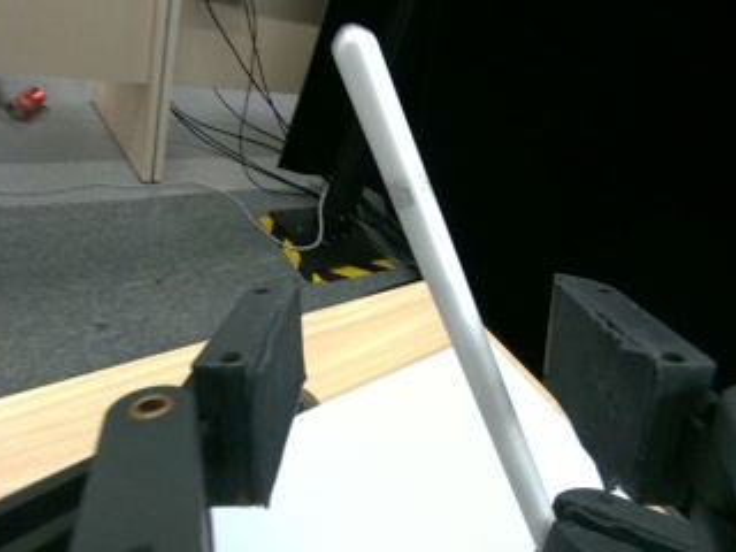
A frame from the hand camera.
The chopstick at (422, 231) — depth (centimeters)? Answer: Around 10.3 cm.
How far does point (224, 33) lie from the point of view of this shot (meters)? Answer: Around 1.404 m.
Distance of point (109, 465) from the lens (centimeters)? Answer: Around 5.6 cm.
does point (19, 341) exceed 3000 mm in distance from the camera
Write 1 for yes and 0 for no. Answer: 0
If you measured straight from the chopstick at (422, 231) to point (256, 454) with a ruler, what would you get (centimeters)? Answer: Around 5.3 cm.
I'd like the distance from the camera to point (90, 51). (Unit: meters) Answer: Around 1.288 m.
